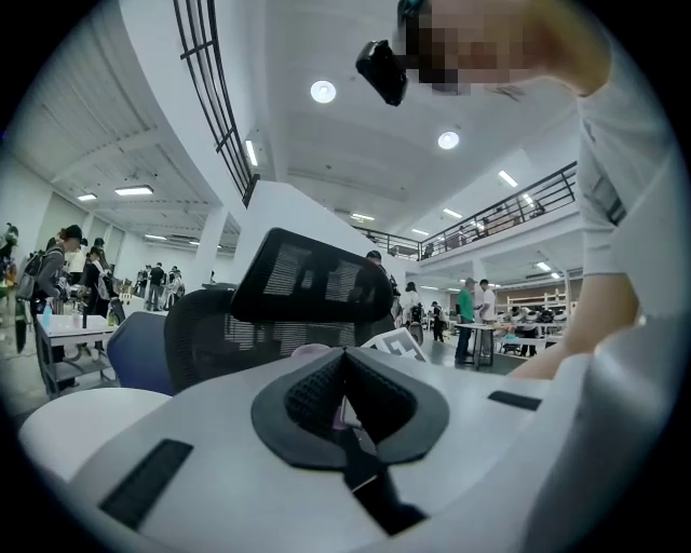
the depth at the spot at pixel 226,268 in metres? Round it. The depth is 4.3 m.
What is the distance between the camera and the spot at pixel 340,165 in metres? Round it. Around 4.9 m.
Need depth of the spot at pixel 204,198 from the camera. Measure in metres. Round it. The depth is 2.0 m.
does the camera sit more than 3 m from the spot at pixel 343,192
(Y/N) Y
I need to know: is the spot at pixel 246,165 nearer the camera than the spot at pixel 301,179 is? (Y/N) Y
Checking: how far is the spot at pixel 238,172 from my camera right now in metres? Round it. I'd estimate 2.4 m.
What's the 3D distance the spot at pixel 343,192 to the spot at pixel 246,165 in metres? Round it. Looks like 4.3 m.
Distance between the spot at pixel 340,165 and the spot at pixel 226,268 please
Measure in metres. Round it. Close to 4.9 m.
